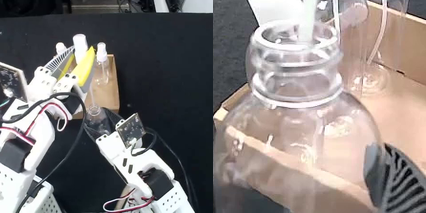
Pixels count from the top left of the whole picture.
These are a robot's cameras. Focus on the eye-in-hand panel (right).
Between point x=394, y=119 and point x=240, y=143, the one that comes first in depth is point x=240, y=143.
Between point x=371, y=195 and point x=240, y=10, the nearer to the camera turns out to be point x=371, y=195.
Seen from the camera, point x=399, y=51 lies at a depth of 12.0 inches.
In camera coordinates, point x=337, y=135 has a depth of 4.2 inches.
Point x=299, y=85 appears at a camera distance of 4.0 inches.
